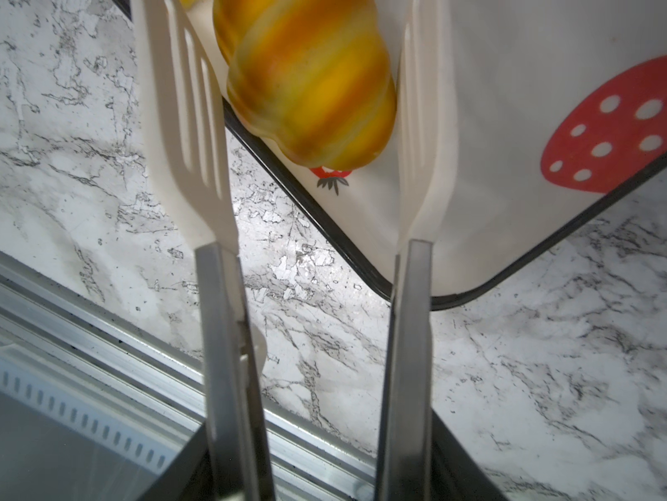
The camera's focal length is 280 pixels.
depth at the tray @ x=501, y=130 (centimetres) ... 13.7
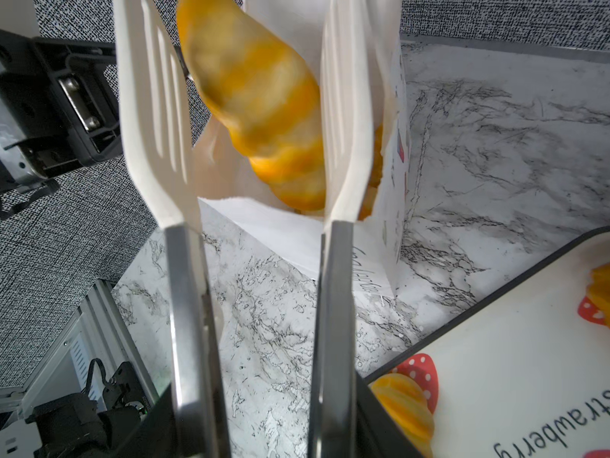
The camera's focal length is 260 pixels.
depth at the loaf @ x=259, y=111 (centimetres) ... 10.9
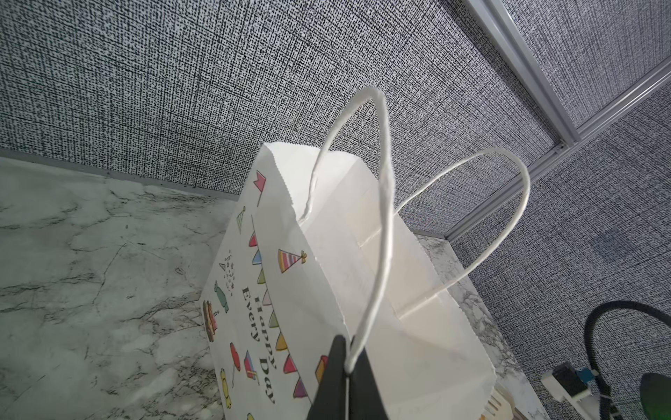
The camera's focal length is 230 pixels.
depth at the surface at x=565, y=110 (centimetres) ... 60.6
